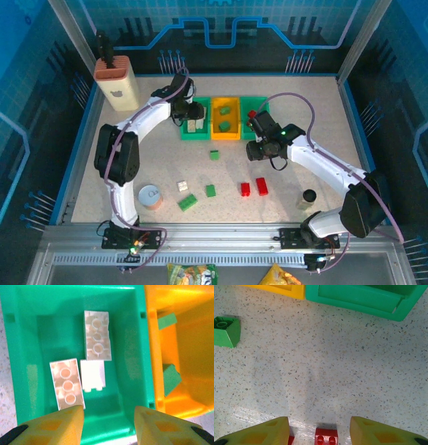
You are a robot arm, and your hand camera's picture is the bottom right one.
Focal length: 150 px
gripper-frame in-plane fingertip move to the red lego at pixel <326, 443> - Right 0.5 inches; down 4.1 inches
